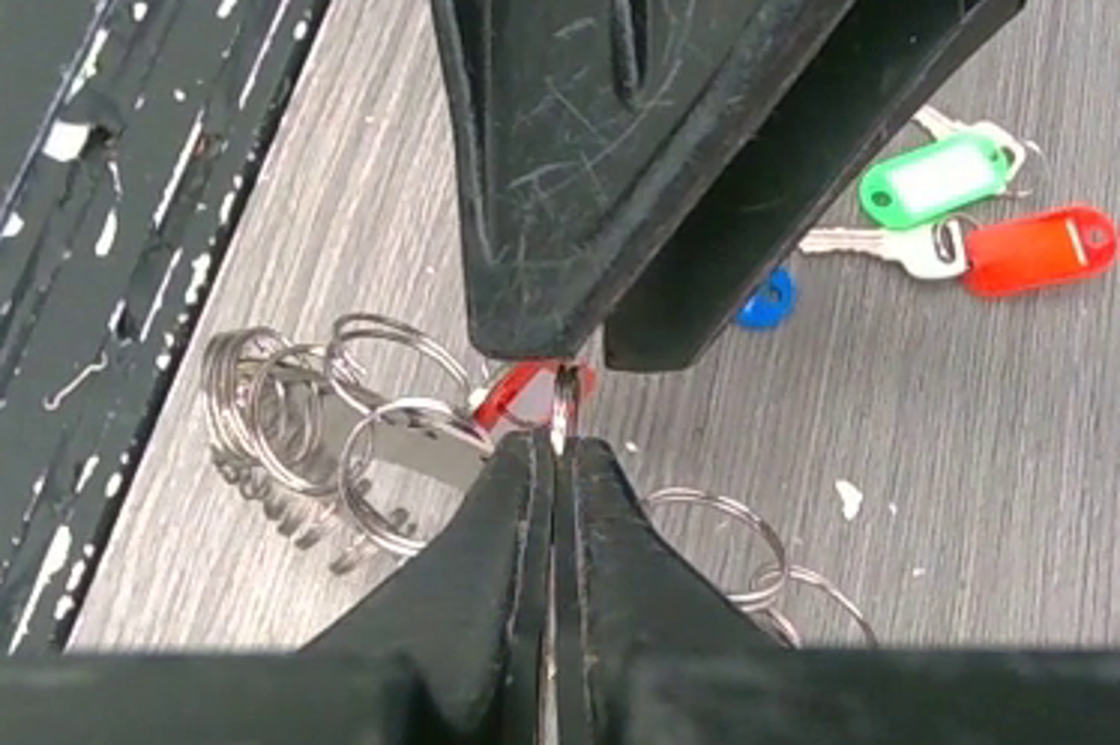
Suppose you stand behind the camera facing the same way. Which shoulder, left or right, is the green key at (908, 189) farther from?
Left
To tow the red-tagged key at (1061, 246) toward the nearer side edge of the picture, do you pull it right?
Yes
